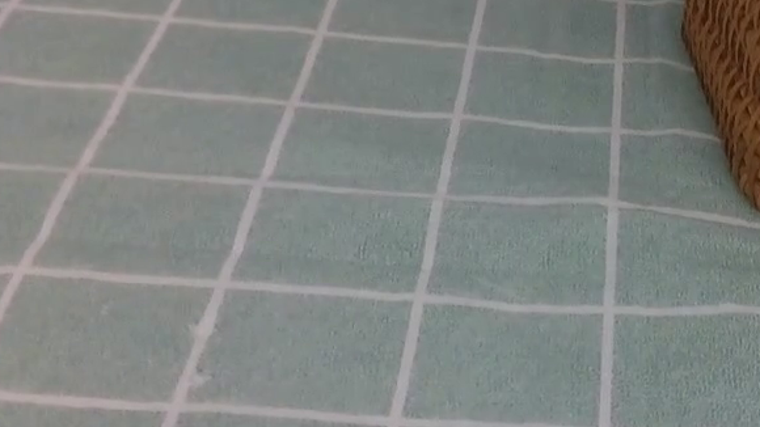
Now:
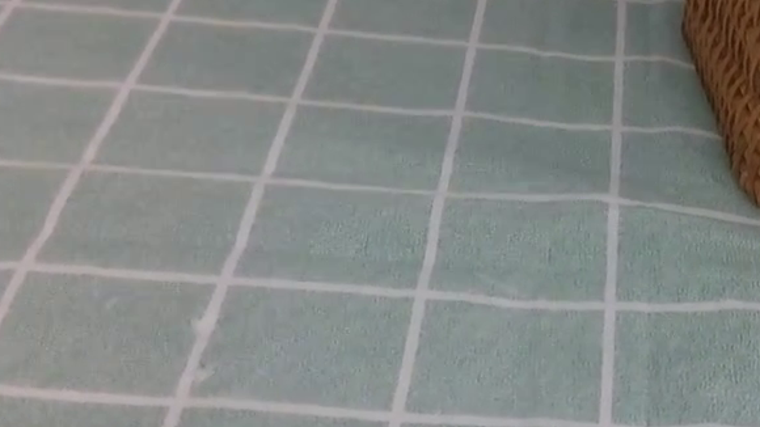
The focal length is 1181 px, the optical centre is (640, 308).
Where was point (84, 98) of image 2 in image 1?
[82, 101]
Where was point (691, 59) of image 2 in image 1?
[690, 61]
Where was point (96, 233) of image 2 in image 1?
[93, 237]
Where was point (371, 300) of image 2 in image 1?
[369, 304]
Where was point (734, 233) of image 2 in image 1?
[734, 236]
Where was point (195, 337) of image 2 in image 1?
[193, 341]
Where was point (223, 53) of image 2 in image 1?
[221, 55]
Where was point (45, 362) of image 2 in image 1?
[42, 366]
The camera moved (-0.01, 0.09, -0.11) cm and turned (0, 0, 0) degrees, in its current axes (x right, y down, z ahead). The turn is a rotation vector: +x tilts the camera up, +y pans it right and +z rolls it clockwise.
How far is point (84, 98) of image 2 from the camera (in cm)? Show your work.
In image 1: (82, 101)
Lens distortion: small
With the camera's turn undone = (82, 101) rotated by (0, 0, 0) degrees = (82, 101)
Shift in y = 101 - 98 = 3 px, too small to triangulate
Depth ≈ 34.7 cm
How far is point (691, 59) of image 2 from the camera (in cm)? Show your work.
In image 1: (690, 61)
Lens distortion: small
With the camera's turn undone = (690, 61) rotated by (0, 0, 0) degrees = (690, 61)
Shift in y = 61 - 59 = 2 px, too small to triangulate
Depth ≈ 39.4 cm
